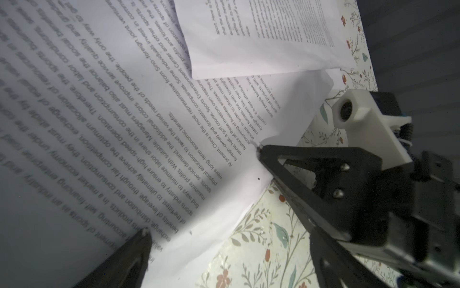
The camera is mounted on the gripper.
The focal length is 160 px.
required lateral move for the sheet located at (128, 143): left
the sheet located at (128, 143) depth estimate: 10cm
the sheet located at (128, 143) offset above or below gripper aim (wrist camera): 4cm up
